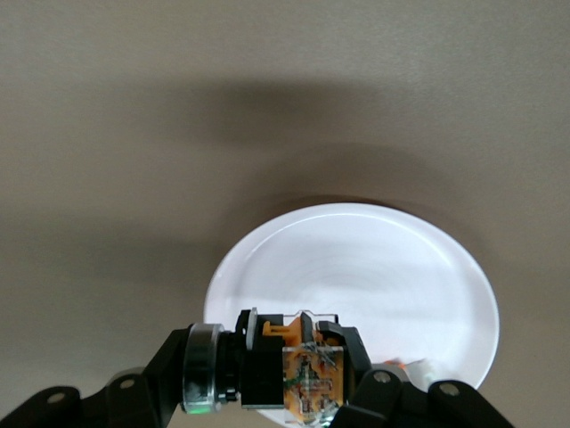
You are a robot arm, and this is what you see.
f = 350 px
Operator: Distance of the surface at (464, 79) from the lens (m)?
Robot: Around 0.179 m.
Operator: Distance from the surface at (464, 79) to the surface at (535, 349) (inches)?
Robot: Around 7.2 in.
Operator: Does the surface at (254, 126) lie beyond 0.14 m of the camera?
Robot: Yes.
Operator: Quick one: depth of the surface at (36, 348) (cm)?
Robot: Around 28.6 cm.
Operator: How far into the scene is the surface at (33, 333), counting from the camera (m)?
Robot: Around 0.280 m.
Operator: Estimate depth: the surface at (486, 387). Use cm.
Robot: Around 24.4 cm.
